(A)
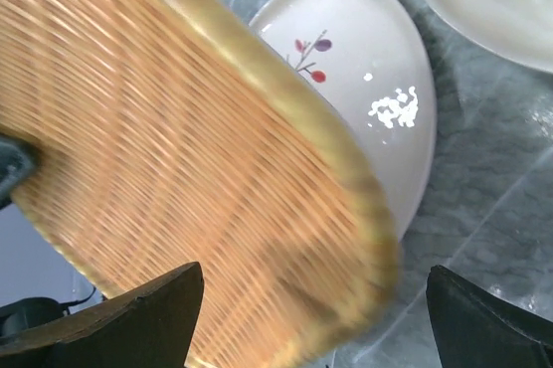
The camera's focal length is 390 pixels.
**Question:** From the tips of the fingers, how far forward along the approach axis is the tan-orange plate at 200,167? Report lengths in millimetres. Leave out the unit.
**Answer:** 21

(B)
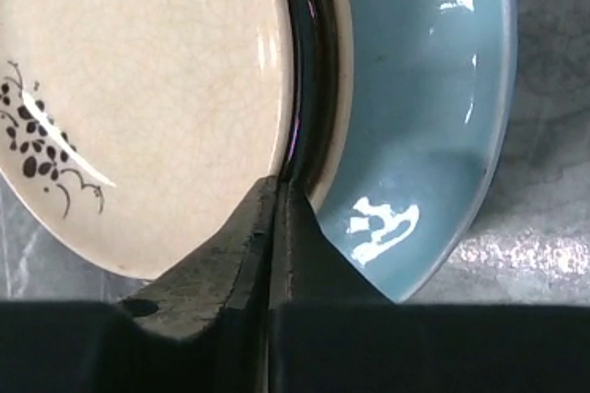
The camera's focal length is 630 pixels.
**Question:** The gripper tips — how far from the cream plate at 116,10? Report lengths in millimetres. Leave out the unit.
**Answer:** 80

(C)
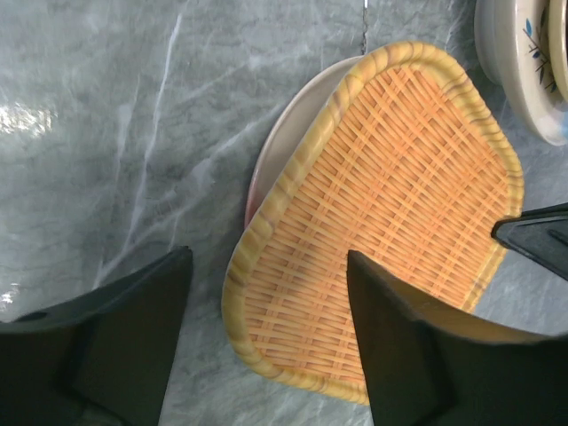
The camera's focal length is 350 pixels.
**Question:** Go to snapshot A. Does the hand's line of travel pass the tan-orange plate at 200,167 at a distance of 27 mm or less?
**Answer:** No.

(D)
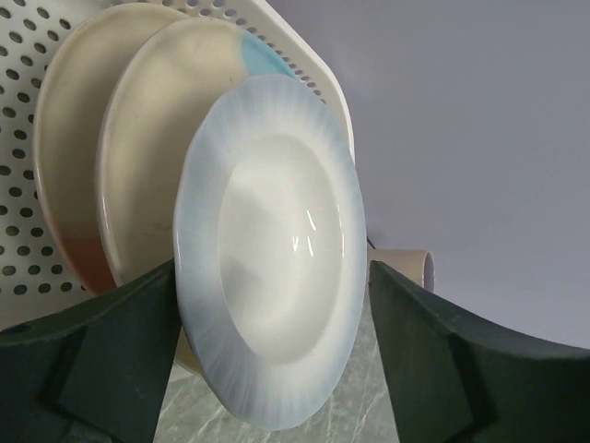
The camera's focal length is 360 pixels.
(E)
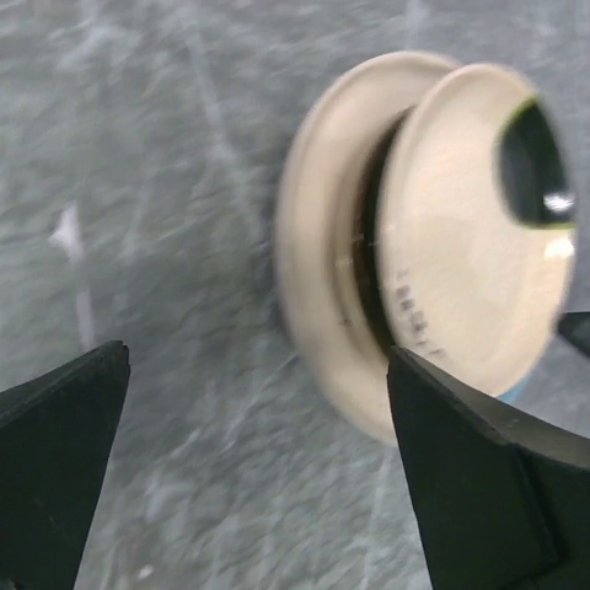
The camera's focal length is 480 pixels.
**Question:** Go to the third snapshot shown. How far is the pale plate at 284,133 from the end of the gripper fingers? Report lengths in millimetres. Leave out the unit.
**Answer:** 78

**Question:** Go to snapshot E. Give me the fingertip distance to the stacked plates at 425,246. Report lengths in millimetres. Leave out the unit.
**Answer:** 108

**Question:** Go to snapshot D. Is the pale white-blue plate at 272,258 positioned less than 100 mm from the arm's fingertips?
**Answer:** Yes.

